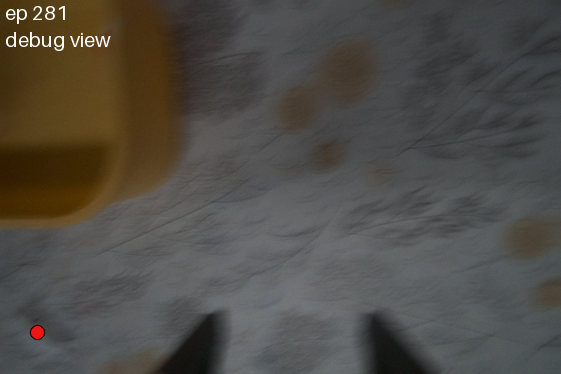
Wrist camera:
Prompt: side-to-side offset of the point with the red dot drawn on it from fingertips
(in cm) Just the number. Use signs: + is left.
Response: 24.4

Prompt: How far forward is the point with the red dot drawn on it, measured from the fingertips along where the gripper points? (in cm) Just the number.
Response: 7.2

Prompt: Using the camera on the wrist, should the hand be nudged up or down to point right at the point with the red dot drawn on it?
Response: down

